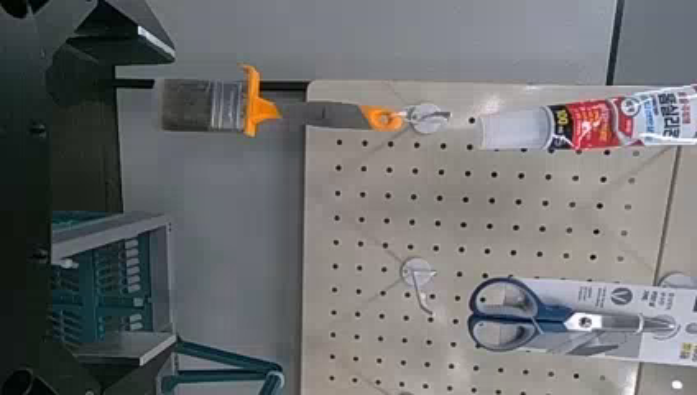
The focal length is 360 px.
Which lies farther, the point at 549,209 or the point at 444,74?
the point at 444,74

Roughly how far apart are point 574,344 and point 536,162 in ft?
0.610

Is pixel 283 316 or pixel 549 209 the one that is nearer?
pixel 549 209

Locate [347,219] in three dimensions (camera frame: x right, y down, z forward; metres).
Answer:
(-0.004, 0.021, 0.415)

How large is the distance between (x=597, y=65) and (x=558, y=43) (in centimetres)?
5.2

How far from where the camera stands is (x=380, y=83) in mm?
391

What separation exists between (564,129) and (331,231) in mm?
254

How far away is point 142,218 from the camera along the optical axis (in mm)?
296

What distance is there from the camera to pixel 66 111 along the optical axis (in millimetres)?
409

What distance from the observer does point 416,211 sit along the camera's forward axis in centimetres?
40.6

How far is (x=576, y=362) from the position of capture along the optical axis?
0.414 m

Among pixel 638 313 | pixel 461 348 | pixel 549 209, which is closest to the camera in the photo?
pixel 638 313

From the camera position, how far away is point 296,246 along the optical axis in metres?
0.459

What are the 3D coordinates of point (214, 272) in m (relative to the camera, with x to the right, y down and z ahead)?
(-0.183, 0.095, 0.478)

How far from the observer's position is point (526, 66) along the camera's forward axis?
418 mm

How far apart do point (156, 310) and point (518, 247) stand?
0.383 m

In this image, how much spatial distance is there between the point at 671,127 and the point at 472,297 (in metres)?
0.209

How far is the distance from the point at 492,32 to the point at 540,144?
196mm

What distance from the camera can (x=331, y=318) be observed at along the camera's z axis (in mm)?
433

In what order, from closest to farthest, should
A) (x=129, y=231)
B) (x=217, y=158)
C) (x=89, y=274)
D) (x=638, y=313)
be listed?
(x=129, y=231)
(x=638, y=313)
(x=89, y=274)
(x=217, y=158)

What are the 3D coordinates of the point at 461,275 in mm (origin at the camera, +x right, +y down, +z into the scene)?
(127, 85, 411)

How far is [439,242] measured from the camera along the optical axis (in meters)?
0.408

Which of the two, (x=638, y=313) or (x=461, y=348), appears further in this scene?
(x=461, y=348)
